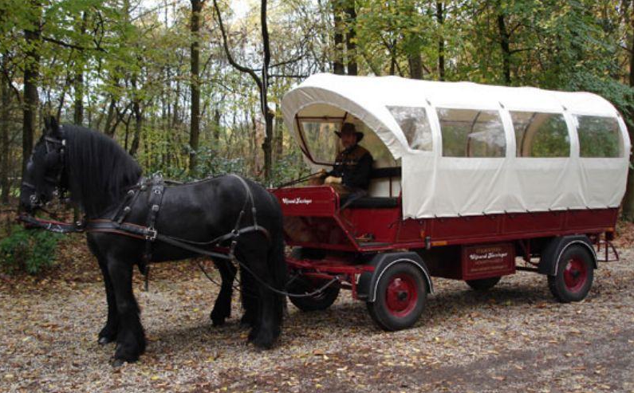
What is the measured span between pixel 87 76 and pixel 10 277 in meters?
5.43

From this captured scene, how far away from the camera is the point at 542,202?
781 cm

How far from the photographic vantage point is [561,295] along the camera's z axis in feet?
26.7

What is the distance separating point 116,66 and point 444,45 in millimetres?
7963

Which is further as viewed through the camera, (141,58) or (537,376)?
(141,58)

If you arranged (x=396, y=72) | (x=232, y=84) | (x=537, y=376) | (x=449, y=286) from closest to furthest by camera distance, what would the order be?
1. (x=537, y=376)
2. (x=449, y=286)
3. (x=232, y=84)
4. (x=396, y=72)

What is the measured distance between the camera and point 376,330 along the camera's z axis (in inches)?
268

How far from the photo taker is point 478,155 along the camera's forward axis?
23.8 feet

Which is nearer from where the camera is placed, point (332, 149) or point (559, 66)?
point (332, 149)

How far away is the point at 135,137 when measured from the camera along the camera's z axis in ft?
65.0

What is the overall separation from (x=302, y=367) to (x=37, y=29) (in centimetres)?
871

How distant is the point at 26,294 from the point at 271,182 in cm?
527

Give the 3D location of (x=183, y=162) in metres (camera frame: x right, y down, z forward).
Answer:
(-3.95, -1.01, 17.15)

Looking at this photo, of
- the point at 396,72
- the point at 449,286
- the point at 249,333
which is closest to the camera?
the point at 249,333

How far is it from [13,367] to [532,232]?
6397mm

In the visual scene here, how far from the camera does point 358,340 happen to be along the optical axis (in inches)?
250

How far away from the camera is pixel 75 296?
9.33 meters

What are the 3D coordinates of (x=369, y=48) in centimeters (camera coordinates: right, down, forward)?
(138, -390, 1532)

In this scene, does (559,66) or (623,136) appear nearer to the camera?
(623,136)

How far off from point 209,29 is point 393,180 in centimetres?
1395

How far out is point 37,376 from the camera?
17.4 feet

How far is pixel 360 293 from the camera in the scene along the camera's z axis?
21.3 ft

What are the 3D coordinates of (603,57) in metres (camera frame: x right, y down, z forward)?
(7.08, -3.43, 14.40)
